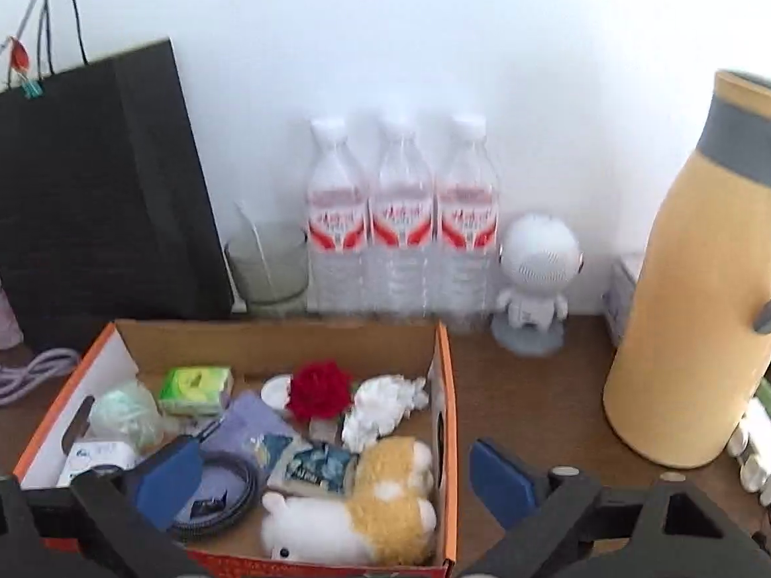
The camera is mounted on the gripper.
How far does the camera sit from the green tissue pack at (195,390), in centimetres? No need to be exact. About 45 centimetres.
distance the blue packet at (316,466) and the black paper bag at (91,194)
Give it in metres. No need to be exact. Around 0.31 metres.
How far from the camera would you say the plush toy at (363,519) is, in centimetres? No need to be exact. Close to 30 centimetres.
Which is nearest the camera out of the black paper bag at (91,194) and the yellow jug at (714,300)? Going with the yellow jug.
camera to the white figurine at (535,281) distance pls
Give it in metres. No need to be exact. Its depth is about 0.44 metres.
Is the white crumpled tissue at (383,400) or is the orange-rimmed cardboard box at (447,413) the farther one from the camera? The white crumpled tissue is more distant.
